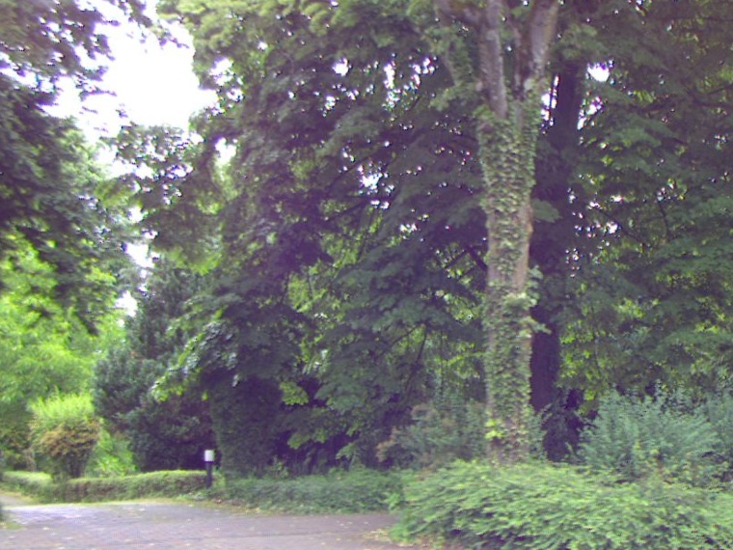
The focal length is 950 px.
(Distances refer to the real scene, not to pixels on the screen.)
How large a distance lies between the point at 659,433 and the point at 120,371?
16.9 metres

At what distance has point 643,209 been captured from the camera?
18211mm

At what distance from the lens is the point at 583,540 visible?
29.3ft

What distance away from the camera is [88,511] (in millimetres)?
12389

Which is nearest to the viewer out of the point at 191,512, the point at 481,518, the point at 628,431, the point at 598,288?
the point at 481,518

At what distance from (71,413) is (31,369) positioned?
921cm

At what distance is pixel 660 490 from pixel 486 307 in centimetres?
257

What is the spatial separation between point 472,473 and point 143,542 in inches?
136

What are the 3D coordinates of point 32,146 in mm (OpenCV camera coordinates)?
(-4360, -1585, 12869)

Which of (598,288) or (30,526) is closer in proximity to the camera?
(30,526)

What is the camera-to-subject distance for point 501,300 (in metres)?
10.0

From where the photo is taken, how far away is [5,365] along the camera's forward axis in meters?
36.5

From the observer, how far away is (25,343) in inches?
1446

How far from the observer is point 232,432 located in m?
16.8

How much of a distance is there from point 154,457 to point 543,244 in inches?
539

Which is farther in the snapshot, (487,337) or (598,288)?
(598,288)

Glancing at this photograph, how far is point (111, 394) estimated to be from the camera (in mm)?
24535

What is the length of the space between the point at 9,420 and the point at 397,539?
30273 millimetres

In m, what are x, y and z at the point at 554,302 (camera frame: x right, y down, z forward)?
(2.65, 0.38, 13.34)

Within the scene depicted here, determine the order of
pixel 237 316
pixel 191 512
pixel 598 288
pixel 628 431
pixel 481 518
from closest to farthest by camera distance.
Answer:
pixel 481 518
pixel 628 431
pixel 191 512
pixel 598 288
pixel 237 316

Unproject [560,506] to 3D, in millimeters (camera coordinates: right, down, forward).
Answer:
(1925, 2190, 9152)

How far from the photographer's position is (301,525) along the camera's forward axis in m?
11.2

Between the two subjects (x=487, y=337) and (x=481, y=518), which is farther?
(x=487, y=337)
